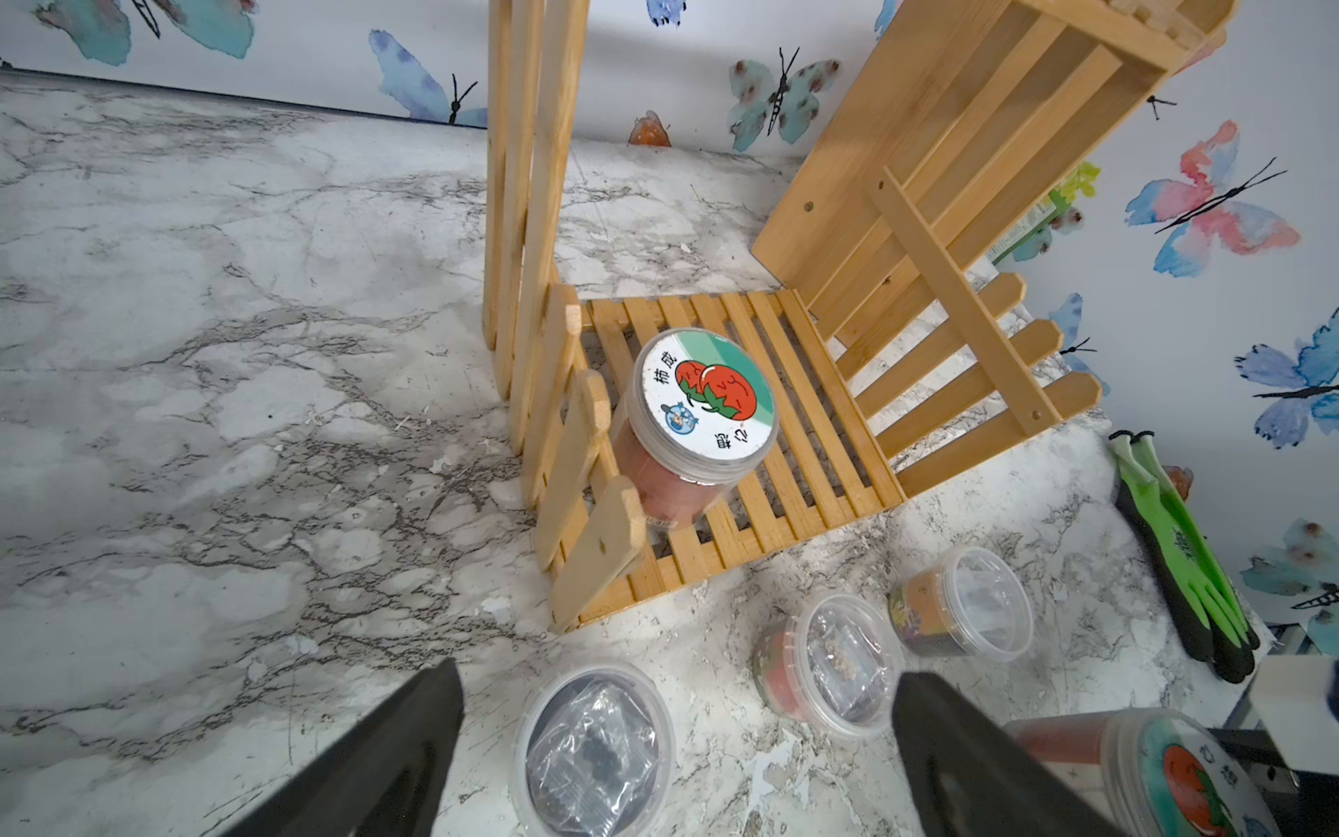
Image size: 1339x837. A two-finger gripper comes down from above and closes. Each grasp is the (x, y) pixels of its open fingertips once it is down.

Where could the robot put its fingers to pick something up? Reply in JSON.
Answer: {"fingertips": [[796, 582], [836, 760]]}

